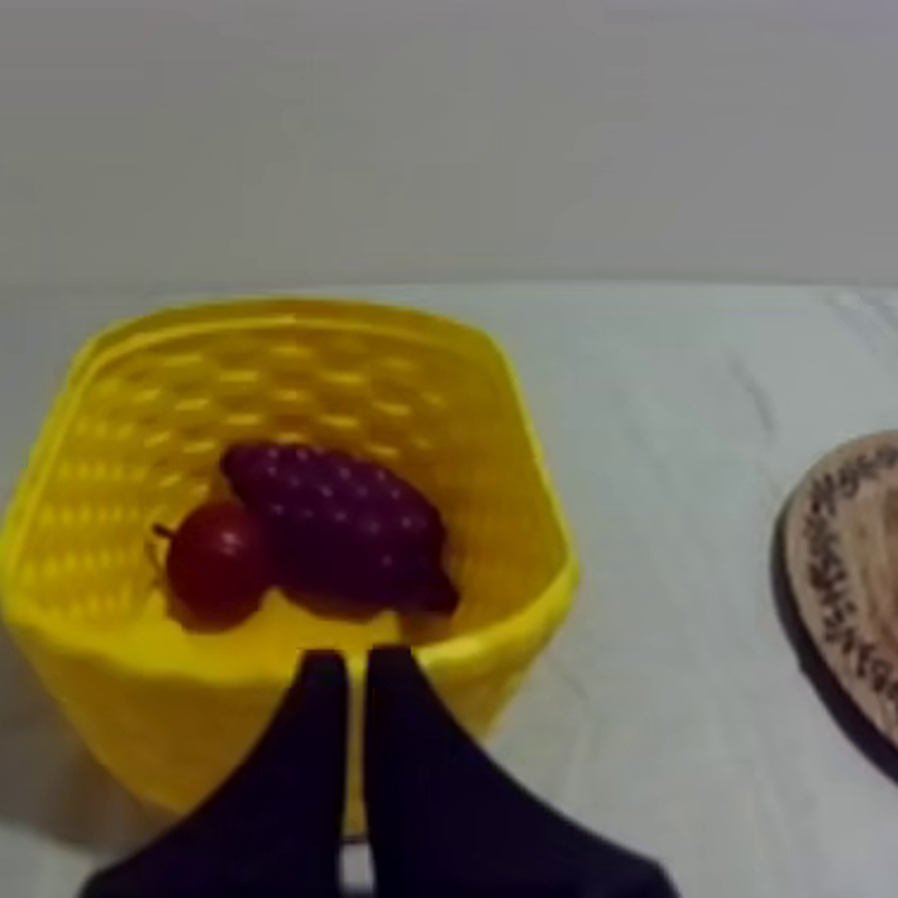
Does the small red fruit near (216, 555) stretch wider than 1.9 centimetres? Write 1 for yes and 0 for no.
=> 1
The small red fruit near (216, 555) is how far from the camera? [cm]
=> Roughly 39.1 centimetres.
